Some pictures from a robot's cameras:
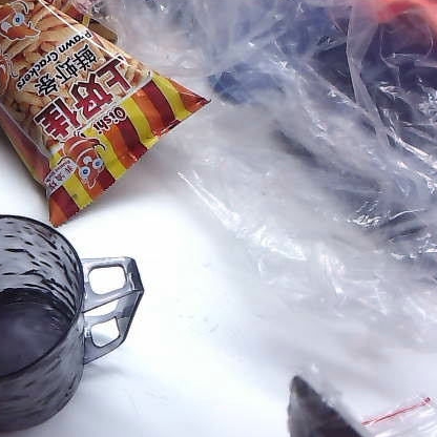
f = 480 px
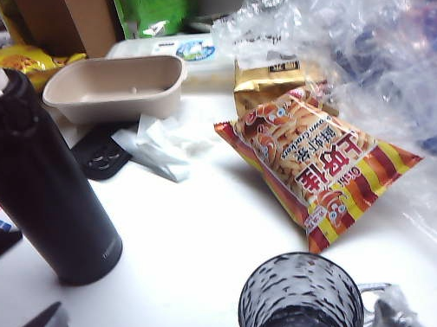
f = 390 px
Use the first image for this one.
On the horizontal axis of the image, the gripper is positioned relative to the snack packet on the right.
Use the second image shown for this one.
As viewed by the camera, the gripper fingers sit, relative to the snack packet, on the left.
